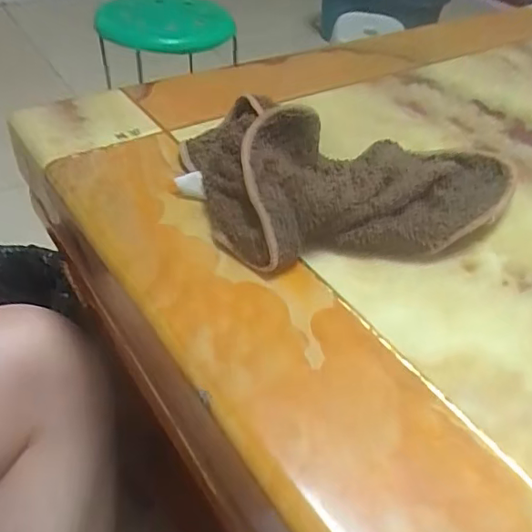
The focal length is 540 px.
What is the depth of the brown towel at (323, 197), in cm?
37.5
